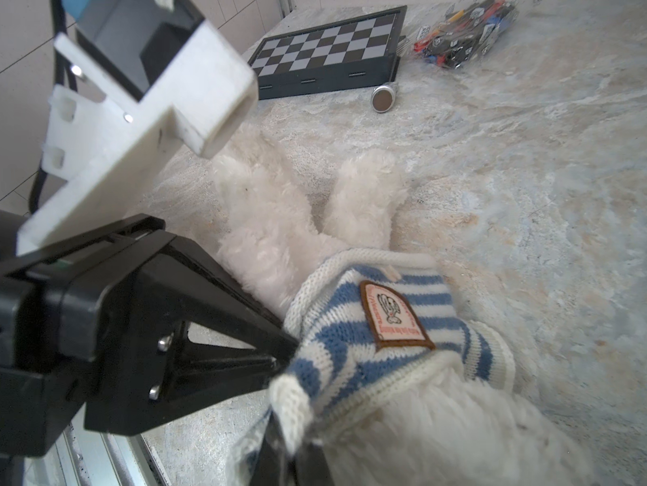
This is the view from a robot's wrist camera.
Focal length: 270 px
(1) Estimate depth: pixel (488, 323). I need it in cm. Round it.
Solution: approximately 22 cm
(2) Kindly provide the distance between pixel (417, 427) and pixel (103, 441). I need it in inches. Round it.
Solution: approximately 11 in
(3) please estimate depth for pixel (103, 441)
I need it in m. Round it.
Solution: approximately 0.21 m
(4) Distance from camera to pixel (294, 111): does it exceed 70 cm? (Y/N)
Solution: N
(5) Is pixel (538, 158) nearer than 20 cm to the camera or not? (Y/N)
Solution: N
